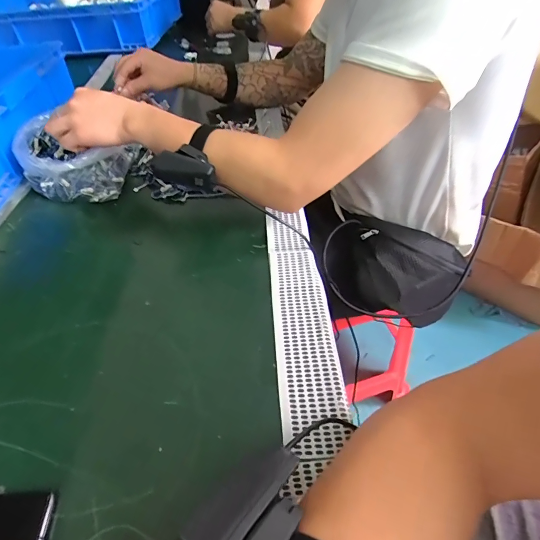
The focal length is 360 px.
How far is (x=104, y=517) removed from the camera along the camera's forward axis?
0.828ft

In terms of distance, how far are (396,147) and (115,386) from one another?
411 mm

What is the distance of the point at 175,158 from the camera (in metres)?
0.408

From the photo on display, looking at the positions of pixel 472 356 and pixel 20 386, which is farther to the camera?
pixel 472 356

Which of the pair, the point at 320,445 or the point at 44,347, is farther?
the point at 44,347

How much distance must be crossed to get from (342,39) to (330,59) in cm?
7.4

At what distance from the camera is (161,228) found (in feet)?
1.597

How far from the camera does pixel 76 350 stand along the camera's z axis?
13.62 inches

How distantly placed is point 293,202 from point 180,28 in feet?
3.948

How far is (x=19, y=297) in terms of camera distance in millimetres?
386

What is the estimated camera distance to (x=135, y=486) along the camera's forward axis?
264mm

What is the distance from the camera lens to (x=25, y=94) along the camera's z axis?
0.547m

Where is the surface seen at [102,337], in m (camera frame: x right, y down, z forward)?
(-0.169, 0.068, 0.357)

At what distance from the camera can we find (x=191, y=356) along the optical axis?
34.1 cm

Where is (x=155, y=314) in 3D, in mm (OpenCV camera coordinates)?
(-121, 47, 375)

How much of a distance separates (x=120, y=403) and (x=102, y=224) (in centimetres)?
27.0

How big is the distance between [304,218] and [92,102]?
31.6 cm

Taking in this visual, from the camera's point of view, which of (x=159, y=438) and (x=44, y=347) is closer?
(x=159, y=438)

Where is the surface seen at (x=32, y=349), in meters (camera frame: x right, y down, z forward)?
(-0.234, 0.078, 0.345)

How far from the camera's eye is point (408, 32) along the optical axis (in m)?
0.346

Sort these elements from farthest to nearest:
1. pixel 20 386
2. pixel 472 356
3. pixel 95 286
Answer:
pixel 472 356, pixel 95 286, pixel 20 386

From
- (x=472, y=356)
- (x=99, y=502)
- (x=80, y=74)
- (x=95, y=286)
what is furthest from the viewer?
(x=472, y=356)

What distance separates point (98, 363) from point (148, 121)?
30.6 centimetres
